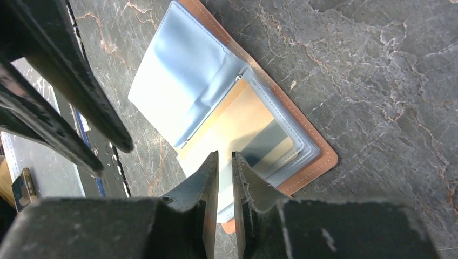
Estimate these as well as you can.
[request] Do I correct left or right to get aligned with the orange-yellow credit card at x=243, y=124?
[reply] Right
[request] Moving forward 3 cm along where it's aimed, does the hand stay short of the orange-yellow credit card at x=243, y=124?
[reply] No
